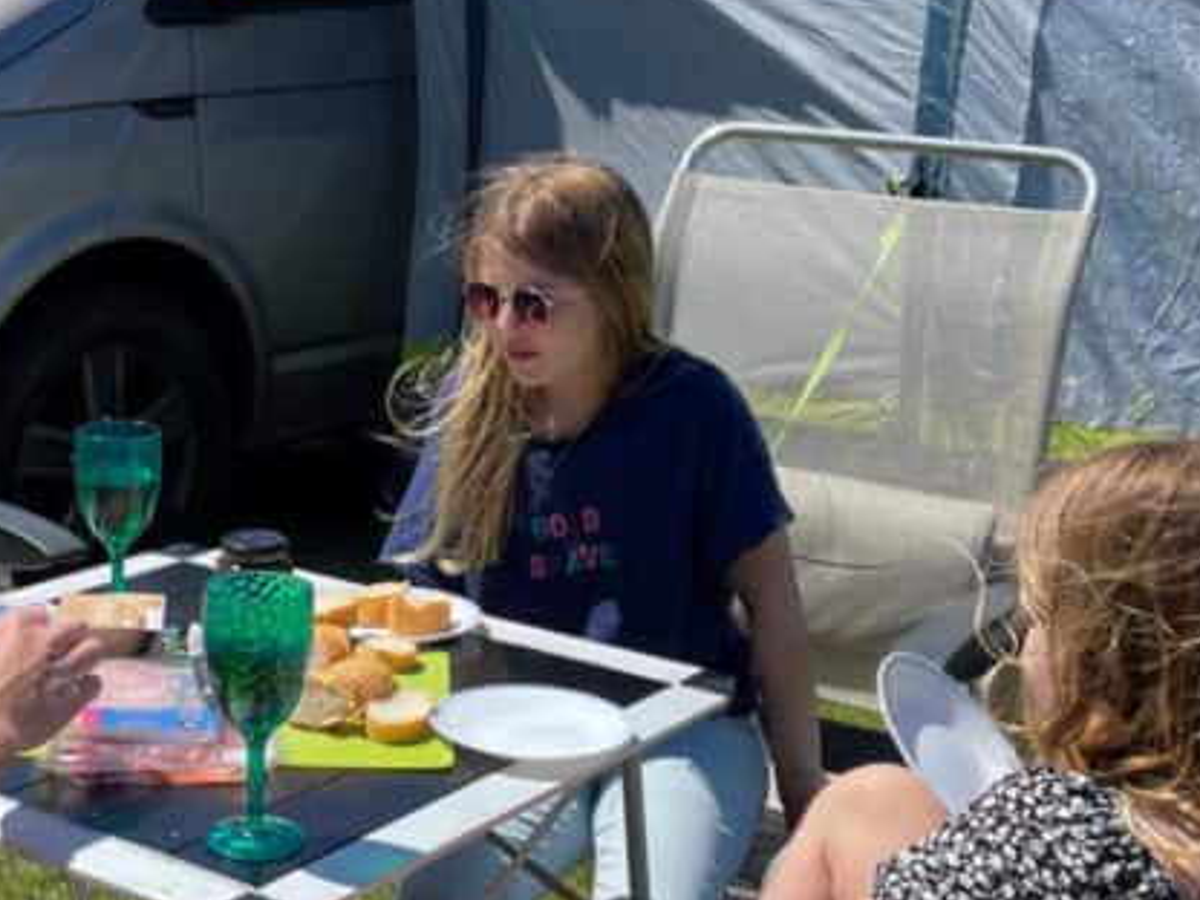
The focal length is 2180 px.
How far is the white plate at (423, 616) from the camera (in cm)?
253.7
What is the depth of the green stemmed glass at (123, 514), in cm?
243.4
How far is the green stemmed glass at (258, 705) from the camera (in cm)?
188.8
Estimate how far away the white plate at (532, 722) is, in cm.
222.3
